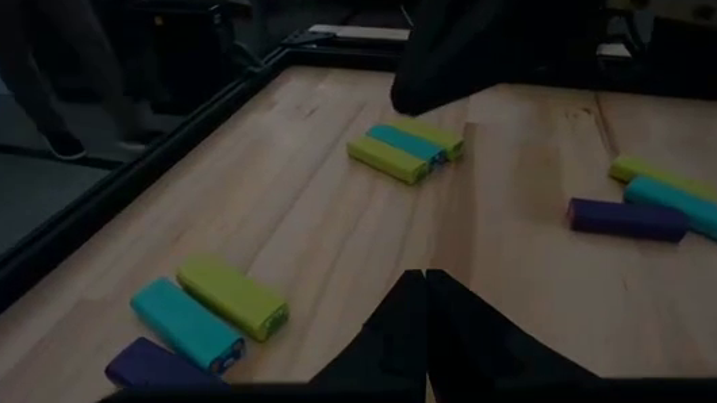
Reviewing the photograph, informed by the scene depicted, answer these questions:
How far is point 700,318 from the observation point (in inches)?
9.60

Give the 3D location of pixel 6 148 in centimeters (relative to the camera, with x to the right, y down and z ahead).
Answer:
(-169.9, -25.6, 221.3)

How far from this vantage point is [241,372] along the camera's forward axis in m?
0.236

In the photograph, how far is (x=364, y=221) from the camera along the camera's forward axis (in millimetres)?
333

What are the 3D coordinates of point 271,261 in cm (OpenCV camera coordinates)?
(-5.9, 4.1, 30.3)

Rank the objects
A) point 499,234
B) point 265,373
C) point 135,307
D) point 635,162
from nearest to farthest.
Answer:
1. point 265,373
2. point 135,307
3. point 499,234
4. point 635,162

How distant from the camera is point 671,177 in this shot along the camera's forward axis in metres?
0.336

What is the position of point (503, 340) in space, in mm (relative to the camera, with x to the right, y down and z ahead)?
(23, 22, 67)

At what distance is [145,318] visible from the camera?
0.257 metres

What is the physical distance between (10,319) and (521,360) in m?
0.321

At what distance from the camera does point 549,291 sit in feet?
0.878

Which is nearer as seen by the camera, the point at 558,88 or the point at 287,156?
the point at 287,156

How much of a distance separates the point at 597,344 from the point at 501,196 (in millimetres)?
142

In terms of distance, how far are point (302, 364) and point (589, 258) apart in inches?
7.91

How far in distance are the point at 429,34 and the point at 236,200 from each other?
9.71 inches

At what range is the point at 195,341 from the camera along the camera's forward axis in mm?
237

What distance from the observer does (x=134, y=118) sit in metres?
2.424

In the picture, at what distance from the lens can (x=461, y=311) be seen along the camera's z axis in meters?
0.078

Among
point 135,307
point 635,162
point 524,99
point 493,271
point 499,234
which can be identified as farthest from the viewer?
point 524,99

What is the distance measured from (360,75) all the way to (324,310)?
379 millimetres

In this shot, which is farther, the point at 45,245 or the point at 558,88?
the point at 558,88

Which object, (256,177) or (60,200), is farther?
(60,200)

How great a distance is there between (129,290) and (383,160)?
0.697 ft
